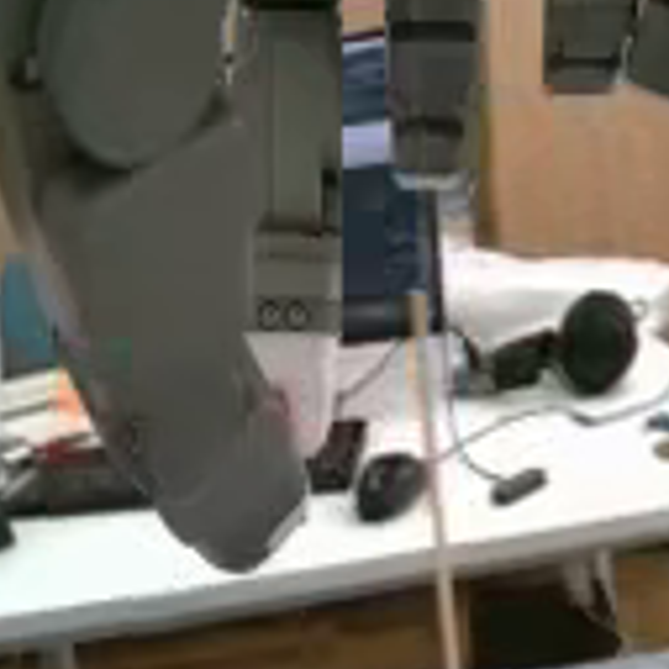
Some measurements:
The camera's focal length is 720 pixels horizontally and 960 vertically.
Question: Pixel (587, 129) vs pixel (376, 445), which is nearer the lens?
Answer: pixel (376, 445)

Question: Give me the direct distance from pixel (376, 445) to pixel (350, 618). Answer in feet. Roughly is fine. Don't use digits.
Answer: four feet

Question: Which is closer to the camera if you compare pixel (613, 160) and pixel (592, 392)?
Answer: pixel (592, 392)

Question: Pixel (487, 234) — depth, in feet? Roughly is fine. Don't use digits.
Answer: eight feet

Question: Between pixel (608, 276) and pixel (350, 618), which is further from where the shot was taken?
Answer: pixel (350, 618)

